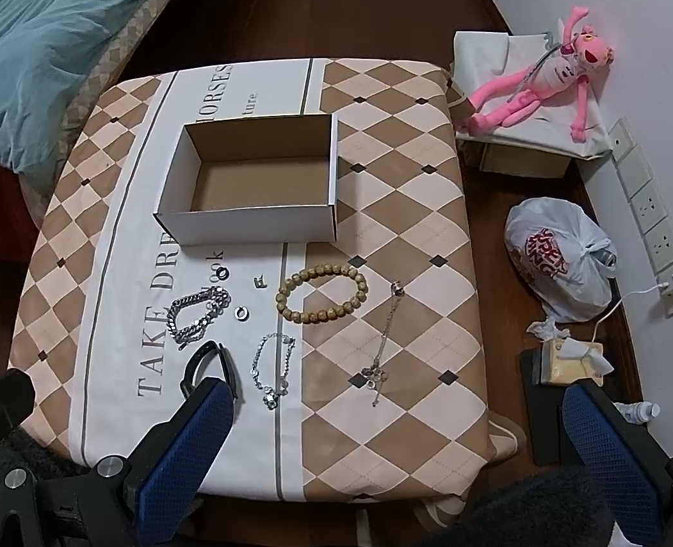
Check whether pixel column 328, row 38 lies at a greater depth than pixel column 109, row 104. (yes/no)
Yes.

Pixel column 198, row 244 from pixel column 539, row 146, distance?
~74.7 cm.

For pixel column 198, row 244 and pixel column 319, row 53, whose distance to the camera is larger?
Pixel column 319, row 53.

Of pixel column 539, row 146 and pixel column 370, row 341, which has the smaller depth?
Pixel column 370, row 341.

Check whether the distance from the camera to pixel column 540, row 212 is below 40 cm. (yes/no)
No.

